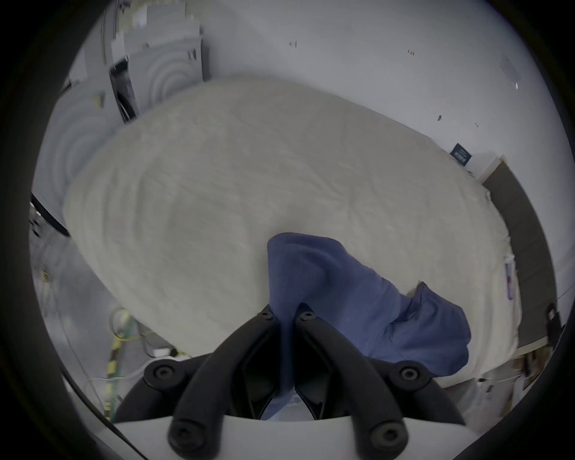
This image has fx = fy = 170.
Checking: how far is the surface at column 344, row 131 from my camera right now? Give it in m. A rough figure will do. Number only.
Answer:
0.46
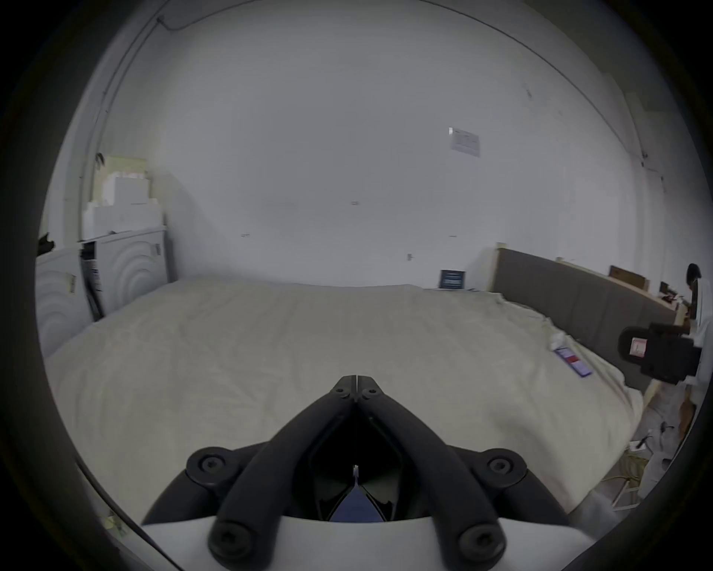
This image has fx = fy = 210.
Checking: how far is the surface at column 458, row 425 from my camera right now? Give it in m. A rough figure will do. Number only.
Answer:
0.32
